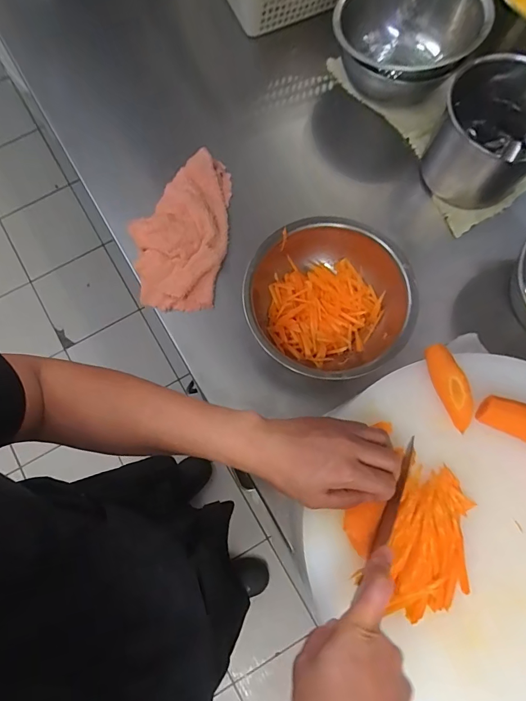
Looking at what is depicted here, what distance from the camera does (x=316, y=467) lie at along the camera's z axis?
0.337 m

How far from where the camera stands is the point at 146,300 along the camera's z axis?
544 millimetres

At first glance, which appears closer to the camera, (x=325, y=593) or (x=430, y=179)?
(x=325, y=593)

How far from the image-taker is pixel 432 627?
371 mm

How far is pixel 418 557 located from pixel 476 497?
0.096 metres

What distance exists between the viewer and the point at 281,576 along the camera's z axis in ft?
3.944

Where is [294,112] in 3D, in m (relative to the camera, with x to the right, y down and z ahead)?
(0.048, -0.379, 0.679)

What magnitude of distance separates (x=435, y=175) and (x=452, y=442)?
41.9cm

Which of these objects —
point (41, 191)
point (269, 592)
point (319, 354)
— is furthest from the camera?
point (41, 191)

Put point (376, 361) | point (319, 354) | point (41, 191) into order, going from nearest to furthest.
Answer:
point (376, 361)
point (319, 354)
point (41, 191)

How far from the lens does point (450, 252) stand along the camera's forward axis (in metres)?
0.636

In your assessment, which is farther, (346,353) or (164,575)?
(346,353)

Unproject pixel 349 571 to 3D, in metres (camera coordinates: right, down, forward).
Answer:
(0.080, 0.208, 0.360)

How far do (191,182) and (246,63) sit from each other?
31.9 cm

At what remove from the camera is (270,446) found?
34.8 centimetres

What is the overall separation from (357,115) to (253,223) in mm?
254

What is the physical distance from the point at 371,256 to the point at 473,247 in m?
0.189

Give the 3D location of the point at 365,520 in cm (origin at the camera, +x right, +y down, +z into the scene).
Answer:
(9.7, 16.3, 37.0)

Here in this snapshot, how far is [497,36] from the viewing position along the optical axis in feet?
2.167

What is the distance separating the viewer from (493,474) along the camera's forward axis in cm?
40.7

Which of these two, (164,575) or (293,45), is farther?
(293,45)

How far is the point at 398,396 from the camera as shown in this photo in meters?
0.420

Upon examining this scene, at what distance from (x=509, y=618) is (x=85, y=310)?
1.621m
